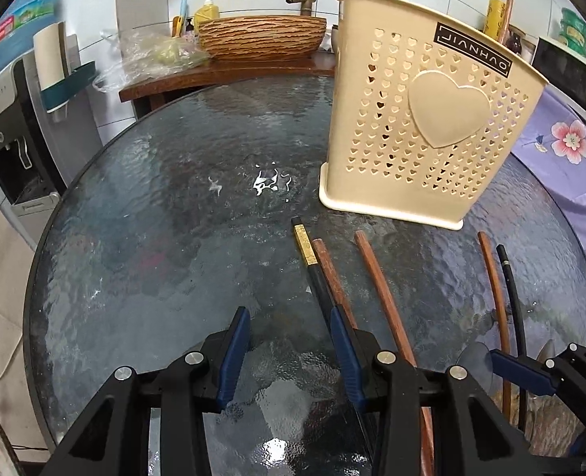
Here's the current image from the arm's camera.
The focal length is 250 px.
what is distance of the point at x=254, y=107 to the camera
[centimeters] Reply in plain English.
From the lens, the point at x=254, y=107 is about 32.4cm away.
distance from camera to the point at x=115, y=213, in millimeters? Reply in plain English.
Along the camera's viewing axis, the point at x=115, y=213 is 181mm out.
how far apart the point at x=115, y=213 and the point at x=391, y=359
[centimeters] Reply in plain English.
The point at x=115, y=213 and the point at x=391, y=359 are 23.2cm apart.
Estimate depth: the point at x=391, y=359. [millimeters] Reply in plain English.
Seen from the camera, the point at x=391, y=359 lies at a depth of 74mm.
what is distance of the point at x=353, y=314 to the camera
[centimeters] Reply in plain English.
The z-distance from the camera to the point at x=353, y=314 is 13.7cm.
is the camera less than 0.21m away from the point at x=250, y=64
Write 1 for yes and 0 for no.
0
